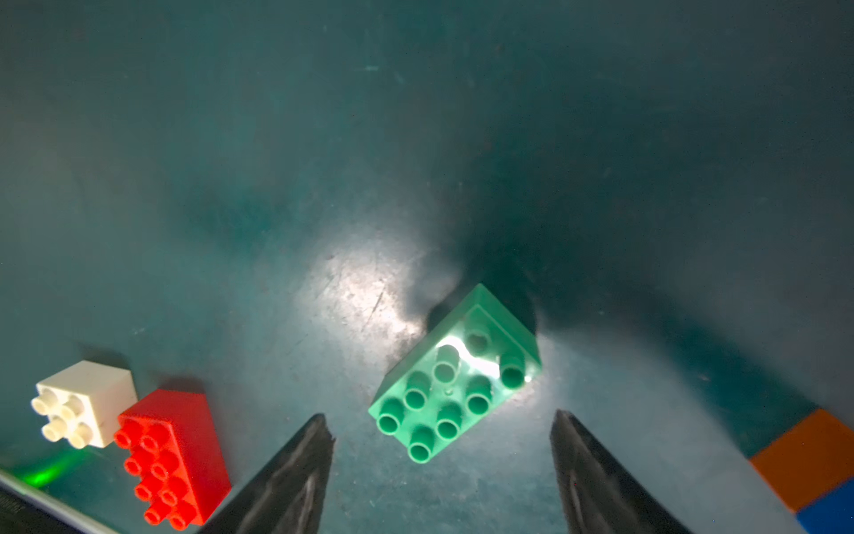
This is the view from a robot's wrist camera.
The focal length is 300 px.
To center the gripper on the green brick, go left or right?
A) right B) left

A

Depth of the green brick from the viewer?
A) 0.10 m B) 0.06 m C) 0.18 m

A

